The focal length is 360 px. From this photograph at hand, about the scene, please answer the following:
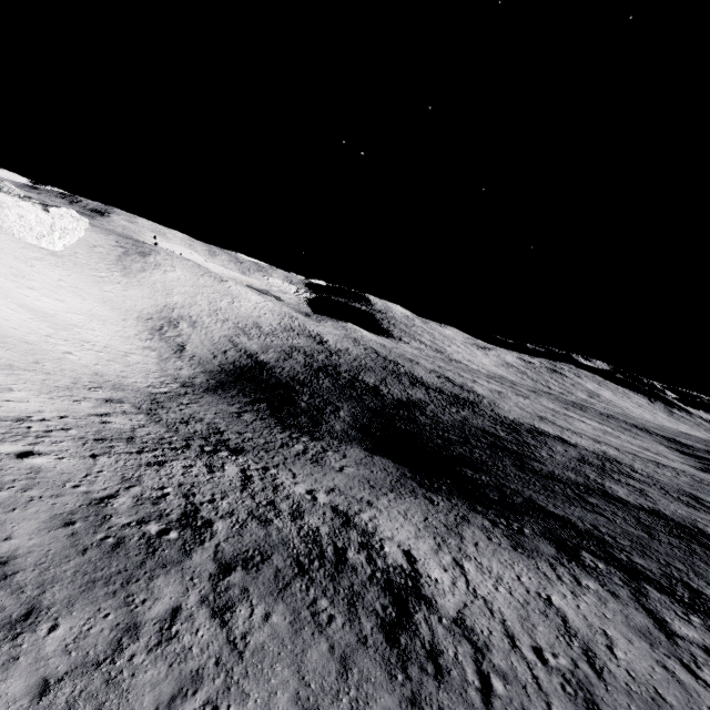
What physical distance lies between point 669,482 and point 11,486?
7023 cm

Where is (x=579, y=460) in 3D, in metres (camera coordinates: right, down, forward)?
(31.94, 15.06, 50.47)

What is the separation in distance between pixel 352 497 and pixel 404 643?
13400mm

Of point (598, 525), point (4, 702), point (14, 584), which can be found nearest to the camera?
point (4, 702)

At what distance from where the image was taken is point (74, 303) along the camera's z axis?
56500 mm

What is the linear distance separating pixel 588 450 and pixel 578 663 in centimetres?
5627

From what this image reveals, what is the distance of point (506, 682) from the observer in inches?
441

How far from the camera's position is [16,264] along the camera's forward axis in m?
51.9

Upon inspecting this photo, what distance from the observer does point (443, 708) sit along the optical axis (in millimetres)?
9711

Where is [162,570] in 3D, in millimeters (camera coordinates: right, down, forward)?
(-6540, 7332, 12062)

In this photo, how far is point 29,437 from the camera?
19469mm

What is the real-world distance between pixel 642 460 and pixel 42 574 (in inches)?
3237

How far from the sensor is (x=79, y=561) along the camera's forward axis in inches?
445

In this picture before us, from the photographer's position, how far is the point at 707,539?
101 ft

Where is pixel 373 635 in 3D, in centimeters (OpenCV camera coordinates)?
(61, 930, 1178)

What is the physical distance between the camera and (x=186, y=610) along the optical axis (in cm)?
1064

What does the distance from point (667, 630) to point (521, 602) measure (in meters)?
7.21

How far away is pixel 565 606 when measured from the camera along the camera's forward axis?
16766 mm

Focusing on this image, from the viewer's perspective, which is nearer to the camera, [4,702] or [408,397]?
[4,702]

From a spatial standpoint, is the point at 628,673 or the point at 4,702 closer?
the point at 4,702

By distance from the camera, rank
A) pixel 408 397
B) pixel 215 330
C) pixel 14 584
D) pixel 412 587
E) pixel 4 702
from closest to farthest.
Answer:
pixel 4 702 → pixel 14 584 → pixel 412 587 → pixel 408 397 → pixel 215 330

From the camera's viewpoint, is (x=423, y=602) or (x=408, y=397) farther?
(x=408, y=397)

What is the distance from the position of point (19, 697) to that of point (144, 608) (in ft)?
10.5
